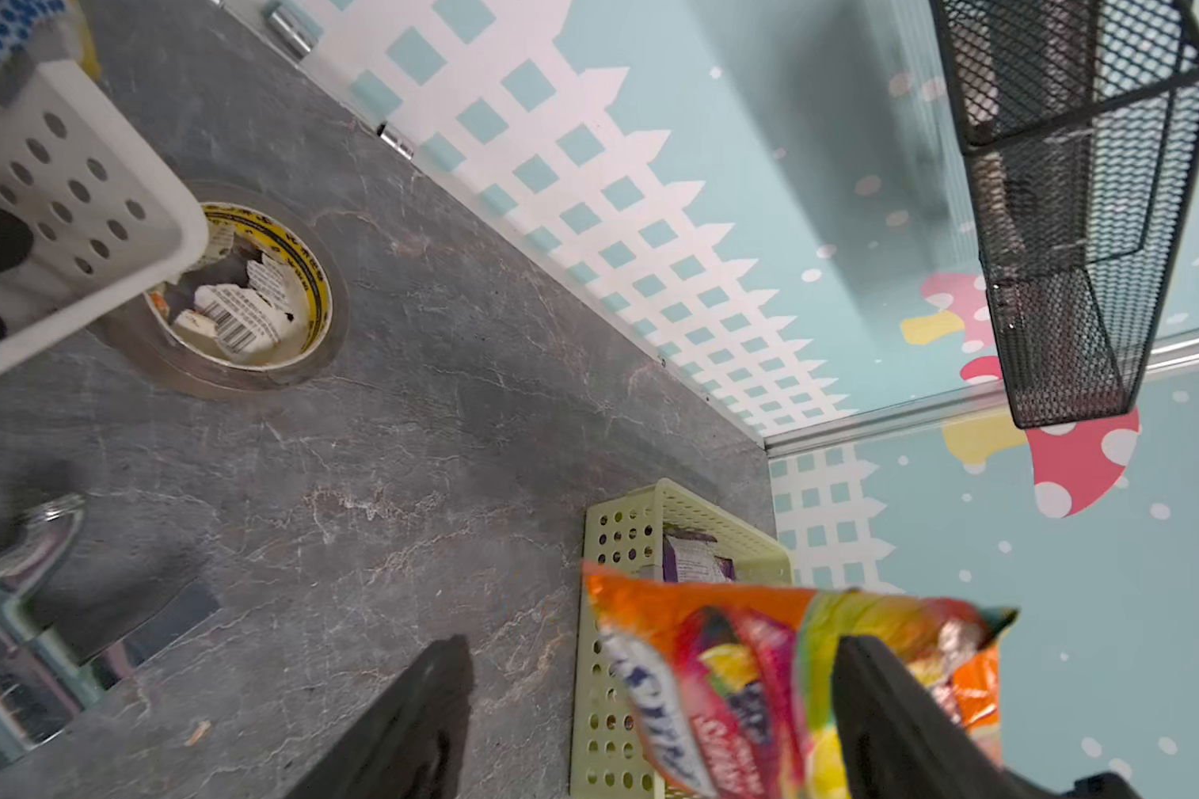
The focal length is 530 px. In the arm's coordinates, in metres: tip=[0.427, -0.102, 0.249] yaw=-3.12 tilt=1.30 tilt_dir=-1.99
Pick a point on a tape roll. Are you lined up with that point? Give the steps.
Tape roll: at (246, 297)
Spot straight below the gripper: (133, 717)
Offset right in the image ~ -0.032 m, after correcting for the viewing angle (in raw pixels, the point is right of the landing spot)
Offset up in the image ~ 0.163 m
Image right, in the arm's axes = (cos(yaw), sin(yaw)) = (cos(-3.12), sin(-3.12)) = (-1.000, -0.022)
Image up, in the arm's axes = (-sin(yaw), cos(yaw)) = (0.022, -1.000)
Move = offset right * image right + offset up * image up = -0.032 * (-1.000, -0.022) + 0.163 * (0.022, -1.000) = (0.036, -0.162) m
Target = tip + move = (0.427, -0.102) + (0.036, -0.162) = (0.463, -0.264) m
Distance to move = sqrt(0.036**2 + (-0.162)**2) = 0.166 m
Lined up (within 0.02 m)? 0.166 >= 0.02, so no
